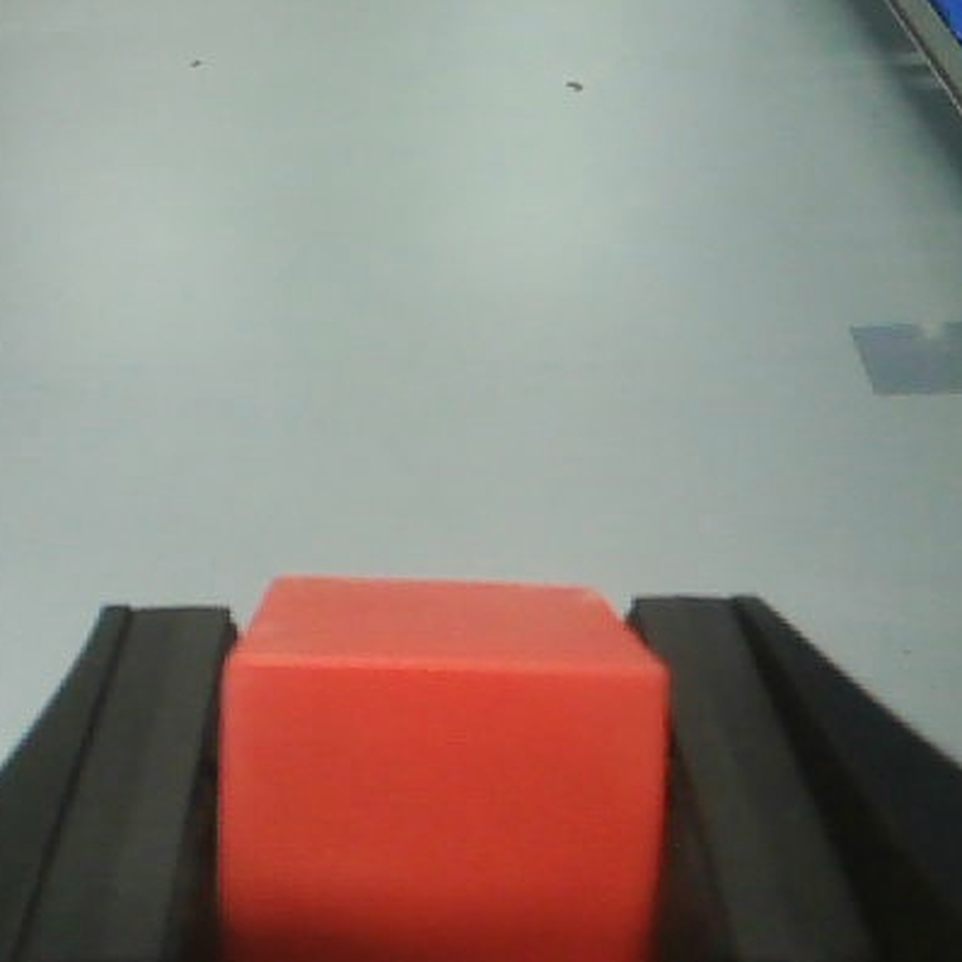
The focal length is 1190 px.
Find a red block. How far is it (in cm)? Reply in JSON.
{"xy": [441, 789], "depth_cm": 8.8}
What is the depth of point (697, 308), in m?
1.649
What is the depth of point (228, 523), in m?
1.405
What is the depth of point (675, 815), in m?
0.083
